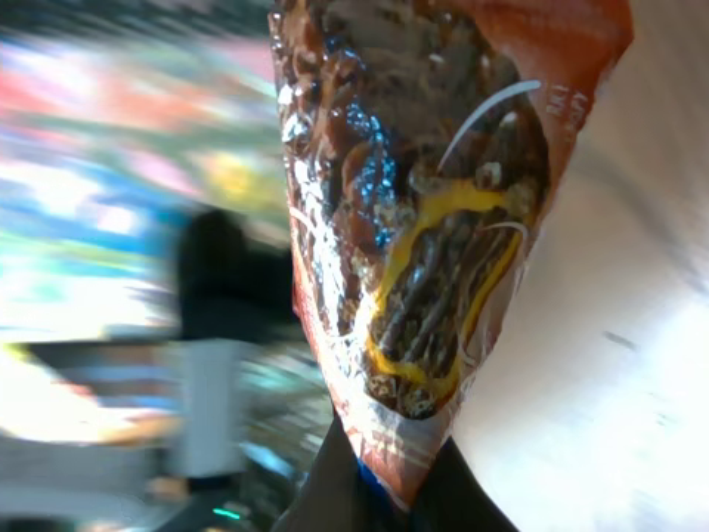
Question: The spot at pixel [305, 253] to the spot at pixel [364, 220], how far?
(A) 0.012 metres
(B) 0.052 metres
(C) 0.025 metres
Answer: (A)

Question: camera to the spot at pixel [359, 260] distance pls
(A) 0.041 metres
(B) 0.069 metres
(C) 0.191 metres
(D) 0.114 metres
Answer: (B)

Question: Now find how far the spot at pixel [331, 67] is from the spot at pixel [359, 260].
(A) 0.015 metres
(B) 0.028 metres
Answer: (B)

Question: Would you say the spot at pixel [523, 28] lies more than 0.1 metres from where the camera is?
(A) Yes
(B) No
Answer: (B)

